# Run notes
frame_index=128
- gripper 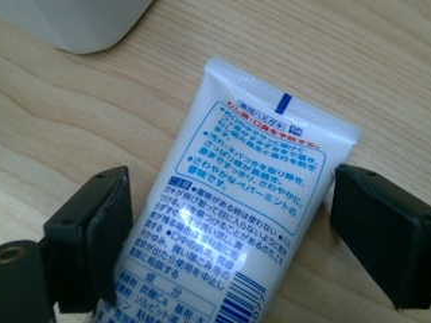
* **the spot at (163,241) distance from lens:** 8.2 centimetres.
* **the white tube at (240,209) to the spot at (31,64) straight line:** 10.5 centimetres.
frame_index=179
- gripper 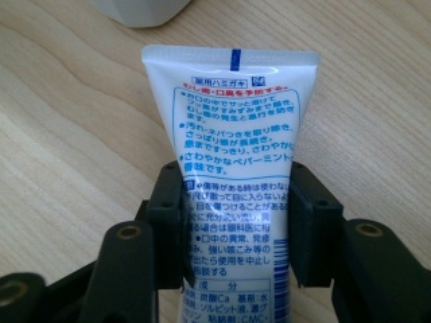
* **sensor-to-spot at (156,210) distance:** 6.9 centimetres.
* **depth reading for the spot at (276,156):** 7.9 centimetres.
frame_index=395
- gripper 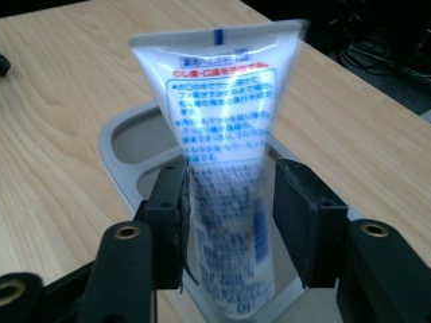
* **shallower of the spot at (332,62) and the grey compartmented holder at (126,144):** The grey compartmented holder at (126,144).
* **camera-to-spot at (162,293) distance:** 20.4 centimetres.
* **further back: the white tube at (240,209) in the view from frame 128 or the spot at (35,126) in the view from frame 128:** The spot at (35,126) in the view from frame 128.
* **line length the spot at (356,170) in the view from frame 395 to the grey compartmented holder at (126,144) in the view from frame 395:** 23.6 centimetres.
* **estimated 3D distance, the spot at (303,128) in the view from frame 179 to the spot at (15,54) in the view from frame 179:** 12.4 centimetres.
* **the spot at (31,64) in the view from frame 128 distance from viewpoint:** 11.9 centimetres.
